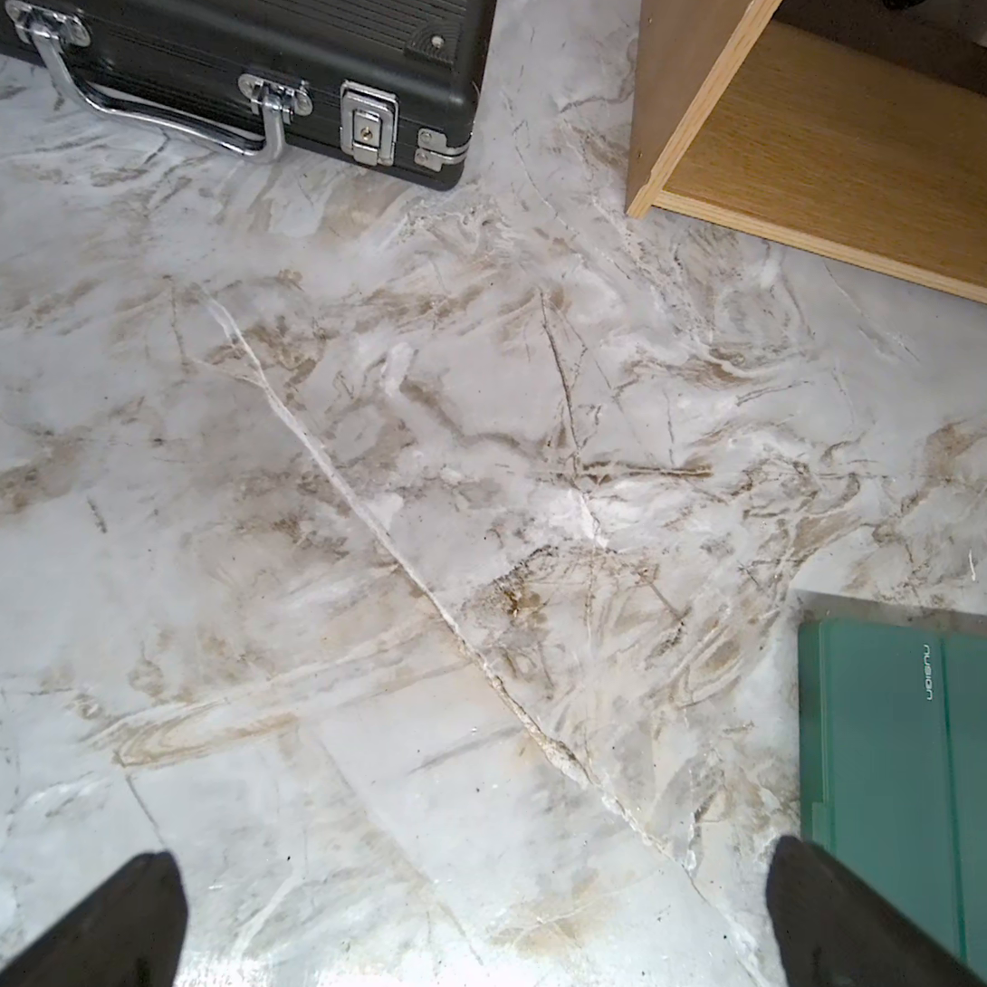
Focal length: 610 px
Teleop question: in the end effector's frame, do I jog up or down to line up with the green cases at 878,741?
down
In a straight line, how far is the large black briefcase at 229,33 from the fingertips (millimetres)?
332
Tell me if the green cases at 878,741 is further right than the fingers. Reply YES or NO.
YES
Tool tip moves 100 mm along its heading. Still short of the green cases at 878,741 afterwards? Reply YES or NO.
YES
